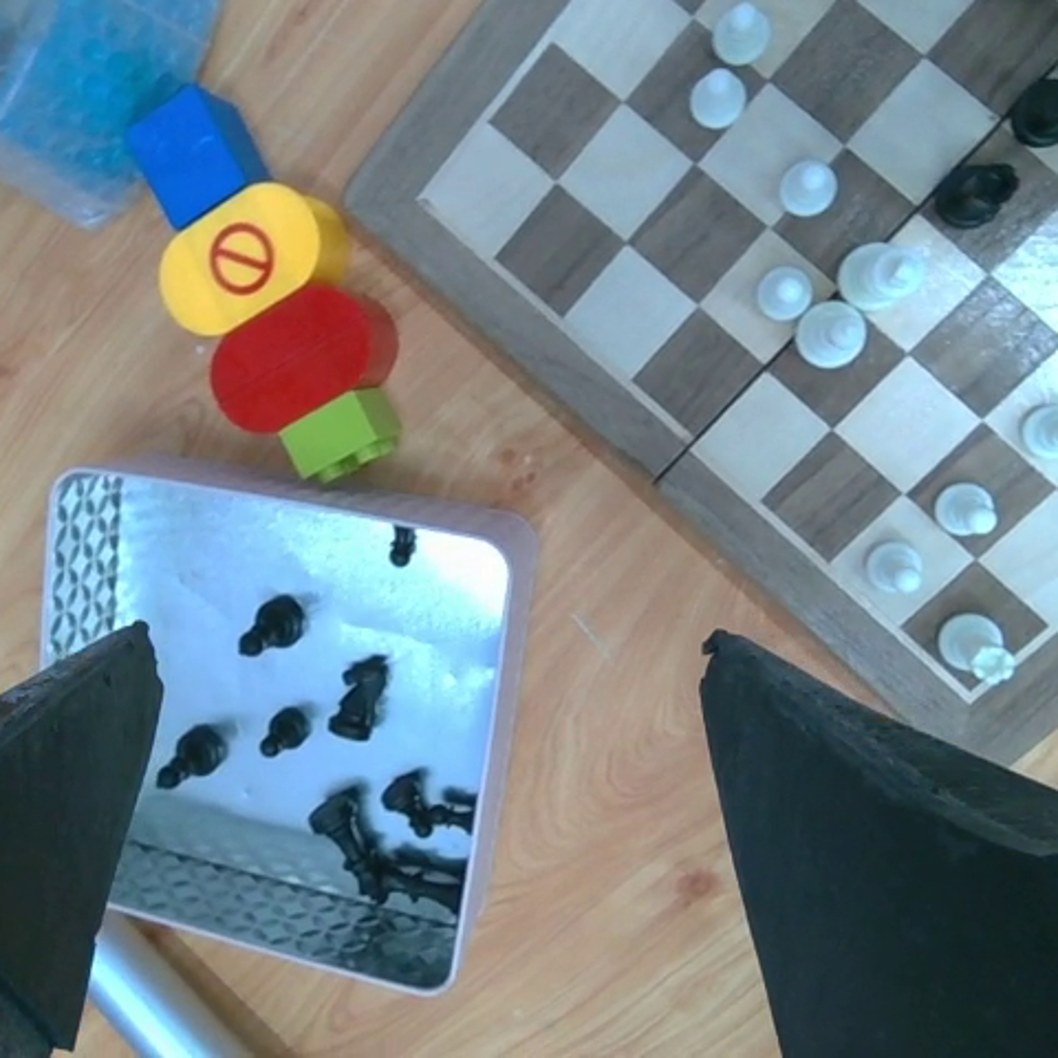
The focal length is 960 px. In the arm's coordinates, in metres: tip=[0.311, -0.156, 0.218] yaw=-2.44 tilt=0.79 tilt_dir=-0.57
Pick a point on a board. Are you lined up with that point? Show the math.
Board: pixel (587, 219)
Spot straight below the gripper: (587, 510)
Error right in the picture ≈ 0.000 m
Error up in the picture ≈ 0.097 m
Picture right, in the arm's axes = (cos(yaw), sin(yaw)) = (cos(-2.44), sin(-2.44)) = (-0.764, -0.645)
Picture up, in the arm's axes = (-sin(yaw), cos(yaw)) = (0.645, -0.764)
Move = error right * picture right + error up * picture up = 0.000 * (-0.764, -0.645) + 0.097 * (0.645, -0.764) = (0.063, -0.074) m
Target = tip + move = (0.311, -0.156) + (0.063, -0.074) = (0.374, -0.230) m
Length of the move = sqrt(0.063^2 + (-0.074)^2) = 0.097 m
Lined up (within 0.02 m)? 0.097 >= 0.02, so no
